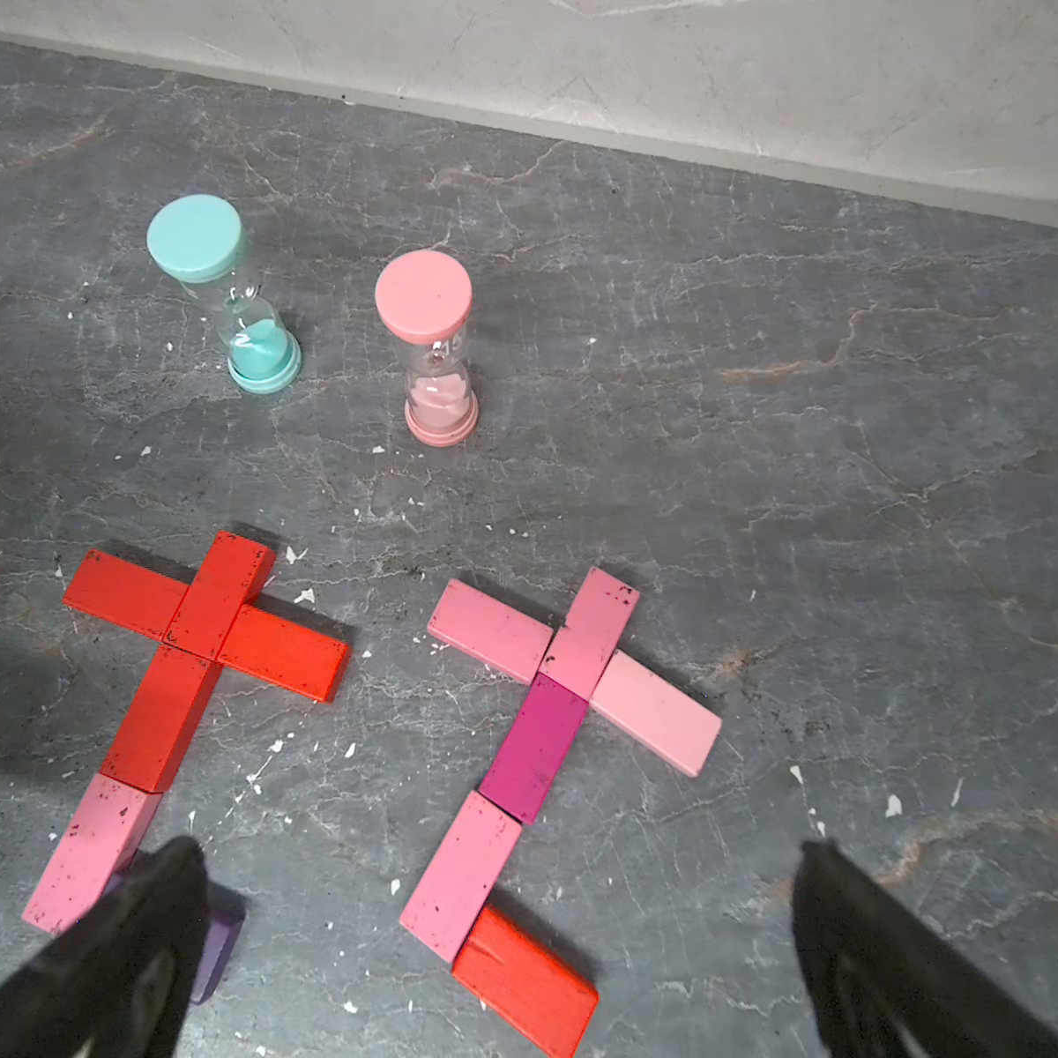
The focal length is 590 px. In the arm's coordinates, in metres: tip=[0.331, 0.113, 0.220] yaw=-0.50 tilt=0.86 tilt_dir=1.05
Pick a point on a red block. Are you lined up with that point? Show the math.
Red block: pixel (518, 979)
Where the gripper would land if lowered straight down: (504, 820)
Error right in the picture ≈ 0.007 m
Error up in the picture ≈ -0.058 m
Picture right, in the arm's axes = (cos(yaw), sin(yaw)) = (cos(-0.50), sin(-0.50)) = (0.878, -0.479)
Picture up, in the arm's axes = (-sin(yaw), cos(yaw)) = (0.479, 0.878)
Move = error right * picture right + error up * picture up = 0.007 * (0.878, -0.479) + (-0.058) * (0.479, 0.878) = (-0.022, -0.054) m
Target = tip + move = (0.331, 0.113) + (-0.022, -0.054) = (0.309, 0.059) m
Length of the move = sqrt((-0.022)^2 + (-0.054)^2) = 0.058 m
Lined up (within 0.02 m)? 0.058 >= 0.02, so no
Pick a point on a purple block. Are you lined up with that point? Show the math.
Purple block: pixel (554, 711)
Where the gripper would land if lowered straight down: (504, 820)
Error right in the picture ≈ 0.024 m
Error up in the picture ≈ 0.046 m
Picture right, in the arm's axes = (cos(yaw), sin(yaw)) = (cos(-0.50), sin(-0.50)) = (0.878, -0.479)
Picture up, in the arm's axes = (-sin(yaw), cos(yaw)) = (0.479, 0.878)
Move = error right * picture right + error up * picture up = 0.024 * (0.878, -0.479) + 0.046 * (0.479, 0.878) = (0.043, 0.029) m
Target = tip + move = (0.331, 0.113) + (0.043, 0.029) = (0.374, 0.142) m
Length of the move = sqrt(0.043^2 + 0.029^2) = 0.052 m
Lined up (within 0.02 m)? 0.052 >= 0.02, so no
